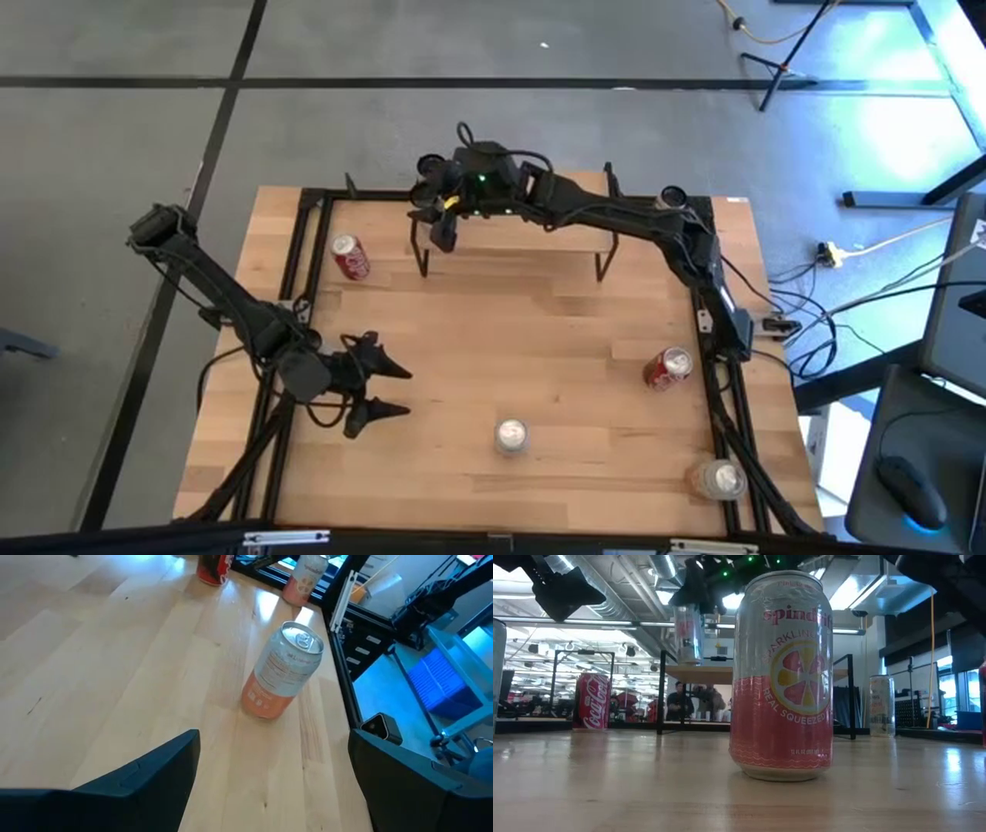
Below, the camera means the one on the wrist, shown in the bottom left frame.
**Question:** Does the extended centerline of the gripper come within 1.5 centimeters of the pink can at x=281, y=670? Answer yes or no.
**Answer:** no

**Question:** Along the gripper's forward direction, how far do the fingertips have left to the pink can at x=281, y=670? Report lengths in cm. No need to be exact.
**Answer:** about 17 centimeters

